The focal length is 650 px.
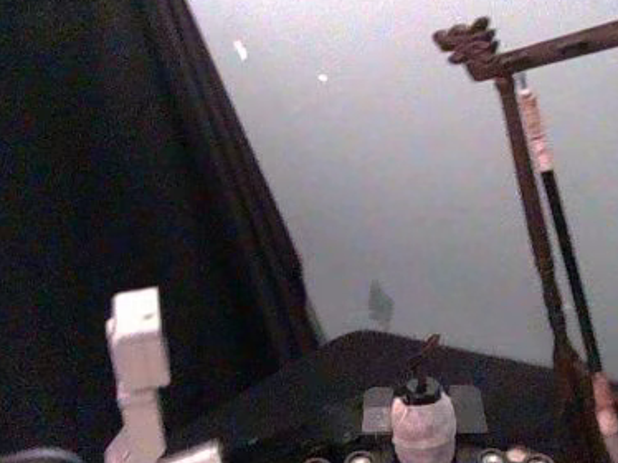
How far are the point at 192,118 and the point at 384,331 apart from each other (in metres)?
0.449

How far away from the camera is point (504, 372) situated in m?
0.715

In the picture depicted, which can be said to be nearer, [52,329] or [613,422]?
[613,422]

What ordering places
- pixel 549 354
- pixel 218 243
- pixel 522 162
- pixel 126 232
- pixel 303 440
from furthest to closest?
pixel 218 243
pixel 126 232
pixel 549 354
pixel 303 440
pixel 522 162

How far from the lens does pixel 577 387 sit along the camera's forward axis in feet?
1.428

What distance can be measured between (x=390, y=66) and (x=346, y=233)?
29.5 cm

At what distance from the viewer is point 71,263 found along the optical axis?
0.972 meters

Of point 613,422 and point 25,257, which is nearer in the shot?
point 613,422

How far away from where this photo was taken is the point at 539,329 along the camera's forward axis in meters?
0.696

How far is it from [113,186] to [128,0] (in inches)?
11.34

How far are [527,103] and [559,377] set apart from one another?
197 mm

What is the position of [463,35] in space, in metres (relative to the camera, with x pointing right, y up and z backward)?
(0.101, 0.129, -0.412)

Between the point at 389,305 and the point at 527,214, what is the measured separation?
0.536 metres

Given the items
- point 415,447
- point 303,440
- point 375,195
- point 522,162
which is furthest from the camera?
point 375,195

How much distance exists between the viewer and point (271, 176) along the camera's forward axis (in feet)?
3.503

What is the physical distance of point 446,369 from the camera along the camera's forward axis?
77.4cm

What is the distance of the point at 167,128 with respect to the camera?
3.438 ft

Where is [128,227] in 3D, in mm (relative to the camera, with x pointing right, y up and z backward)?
(-267, 8, -1014)

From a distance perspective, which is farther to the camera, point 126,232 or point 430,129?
point 126,232

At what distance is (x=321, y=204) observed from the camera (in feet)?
3.200

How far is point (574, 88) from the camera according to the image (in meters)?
0.541

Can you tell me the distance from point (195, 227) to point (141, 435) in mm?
689

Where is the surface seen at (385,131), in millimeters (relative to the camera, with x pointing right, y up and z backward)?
(94, 122, -785)
